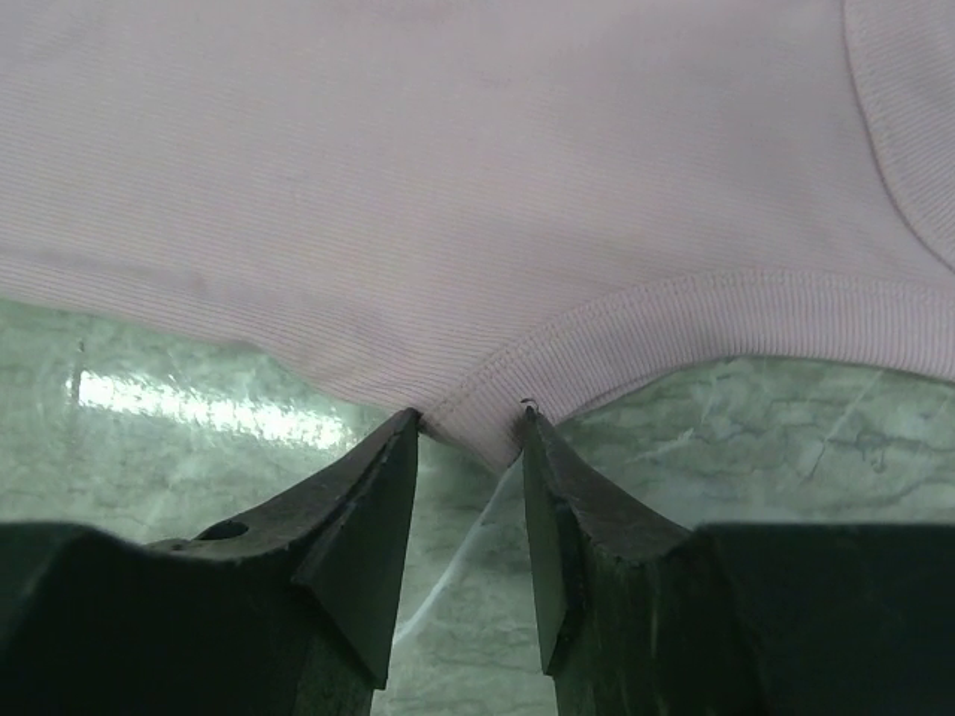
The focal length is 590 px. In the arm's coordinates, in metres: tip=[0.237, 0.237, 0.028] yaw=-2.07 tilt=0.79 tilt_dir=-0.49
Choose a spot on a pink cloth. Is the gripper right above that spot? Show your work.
Pink cloth: pixel (463, 208)
Where the gripper would land: (471, 417)
Error right in the picture ≈ -0.003 m
Error up in the picture ≈ 0.058 m
Picture right, in the arm's axes = (cos(yaw), sin(yaw)) = (cos(-2.07), sin(-2.07)) = (-0.479, -0.878)
Picture up, in the arm's axes = (-sin(yaw), cos(yaw)) = (0.878, -0.479)
Move = error right × picture right + error up × picture up = -0.003 × (-0.479, -0.878) + 0.058 × (0.878, -0.479) = (0.052, -0.025) m
Target = tip + move = (0.237, 0.237) + (0.052, -0.025) = (0.289, 0.212) m
Length of the move = √(0.052² + (-0.025)²) = 0.058 m
Lined up (within 0.02 m)? 0.058 ≥ 0.02, so no
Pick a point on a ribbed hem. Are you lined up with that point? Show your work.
Ribbed hem: pixel (605, 349)
Where the gripper would land: (471, 417)
Error right in the picture ≈ 0.036 m
Error up in the picture ≈ 0.019 m
Picture right, in the arm's axes = (cos(yaw), sin(yaw)) = (cos(-2.07), sin(-2.07)) = (-0.479, -0.878)
Picture up, in the arm's axes = (-sin(yaw), cos(yaw)) = (0.878, -0.479)
Move = error right × picture right + error up × picture up = 0.036 × (-0.479, -0.878) + 0.019 × (0.878, -0.479) = (-0.001, -0.041) m
Target = tip + move = (0.237, 0.237) + (-0.001, -0.041) = (0.236, 0.196) m
Length of the move = √((-0.001)² + (-0.041)²) = 0.041 m
Lined up (within 0.02 m)? 0.041 ≥ 0.02, so no
